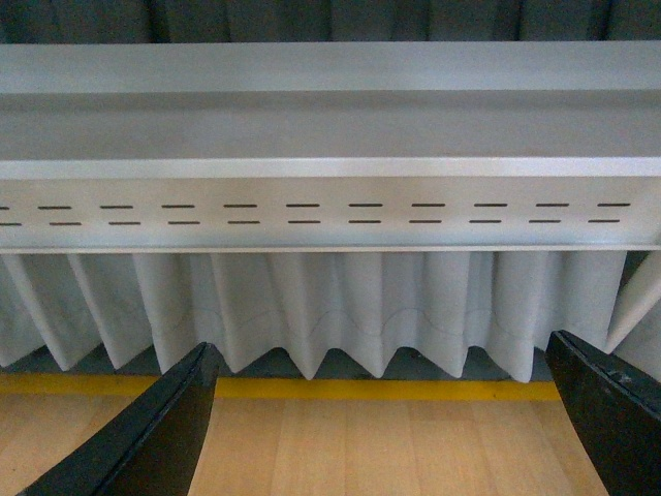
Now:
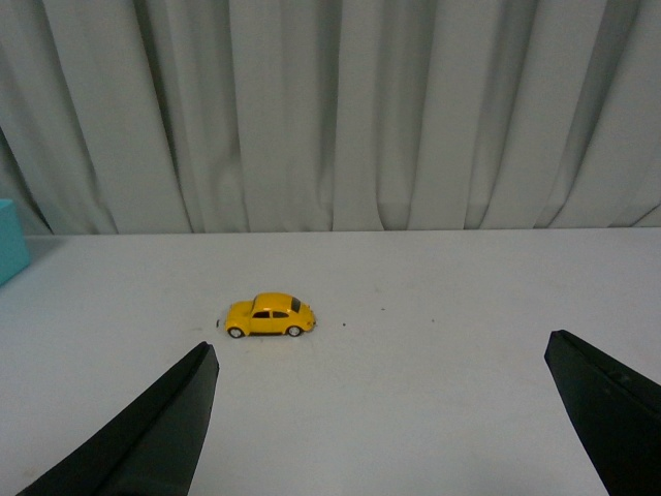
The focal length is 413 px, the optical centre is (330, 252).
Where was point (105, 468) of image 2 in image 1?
on the gripper
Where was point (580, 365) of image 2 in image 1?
on the gripper
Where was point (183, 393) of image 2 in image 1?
on the gripper
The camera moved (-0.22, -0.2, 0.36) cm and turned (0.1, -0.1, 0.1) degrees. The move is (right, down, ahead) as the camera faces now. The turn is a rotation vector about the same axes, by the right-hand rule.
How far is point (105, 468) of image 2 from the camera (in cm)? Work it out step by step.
Same point in image 1: it moves with the camera, so can't triangulate
Estimated depth ≈ 6.6 cm
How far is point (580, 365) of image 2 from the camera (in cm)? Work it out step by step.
Same point in image 1: it moves with the camera, so can't triangulate
Estimated depth ≈ 8.5 cm
